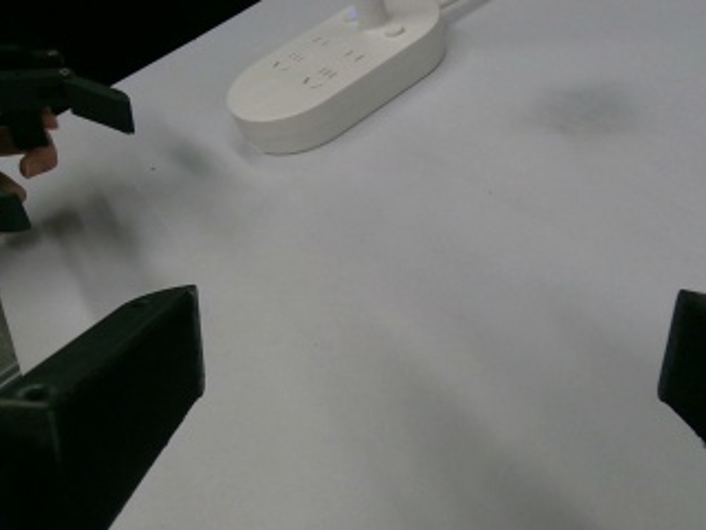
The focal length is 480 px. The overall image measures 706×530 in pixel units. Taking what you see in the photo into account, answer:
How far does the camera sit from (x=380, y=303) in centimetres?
24.0

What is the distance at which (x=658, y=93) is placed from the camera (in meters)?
0.271

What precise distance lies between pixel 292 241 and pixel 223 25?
0.354m

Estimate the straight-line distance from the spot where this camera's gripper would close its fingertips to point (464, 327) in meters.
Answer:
0.114

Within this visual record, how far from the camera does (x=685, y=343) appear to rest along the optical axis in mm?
82

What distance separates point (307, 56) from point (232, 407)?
0.259 meters

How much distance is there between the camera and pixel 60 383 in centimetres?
6.4

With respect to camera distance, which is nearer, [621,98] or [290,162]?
[621,98]

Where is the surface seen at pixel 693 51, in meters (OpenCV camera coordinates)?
(0.211, -0.132, 0.283)

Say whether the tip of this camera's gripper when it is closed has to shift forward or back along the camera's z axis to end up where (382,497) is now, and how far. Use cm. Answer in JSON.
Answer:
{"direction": "forward", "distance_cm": 7.3}

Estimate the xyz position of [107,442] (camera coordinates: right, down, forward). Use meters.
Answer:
(-0.034, 0.025, 0.068)

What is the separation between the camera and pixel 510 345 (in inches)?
8.11

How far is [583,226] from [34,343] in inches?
12.64

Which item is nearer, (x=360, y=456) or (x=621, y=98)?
(x=360, y=456)

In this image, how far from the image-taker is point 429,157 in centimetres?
29.6

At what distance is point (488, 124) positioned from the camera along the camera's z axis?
29.9 centimetres

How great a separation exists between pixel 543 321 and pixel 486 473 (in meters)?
0.070

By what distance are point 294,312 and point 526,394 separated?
122 millimetres

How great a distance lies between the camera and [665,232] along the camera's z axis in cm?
21.5

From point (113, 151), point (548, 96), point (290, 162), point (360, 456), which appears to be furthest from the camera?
point (113, 151)

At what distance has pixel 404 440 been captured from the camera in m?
0.195

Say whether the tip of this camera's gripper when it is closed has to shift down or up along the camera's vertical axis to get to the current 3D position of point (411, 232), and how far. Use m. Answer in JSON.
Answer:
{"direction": "up", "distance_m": 0.026}

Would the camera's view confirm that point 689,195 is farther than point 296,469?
Yes

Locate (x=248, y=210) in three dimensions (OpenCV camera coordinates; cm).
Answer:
(-6.8, -3.5, 31.7)

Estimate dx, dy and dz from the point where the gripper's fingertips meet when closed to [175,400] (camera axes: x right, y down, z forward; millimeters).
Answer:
(-46, 15, -26)

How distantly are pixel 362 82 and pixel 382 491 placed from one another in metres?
0.252

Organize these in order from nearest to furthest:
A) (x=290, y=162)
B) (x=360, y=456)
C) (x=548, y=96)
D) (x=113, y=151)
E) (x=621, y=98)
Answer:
1. (x=360, y=456)
2. (x=621, y=98)
3. (x=548, y=96)
4. (x=290, y=162)
5. (x=113, y=151)
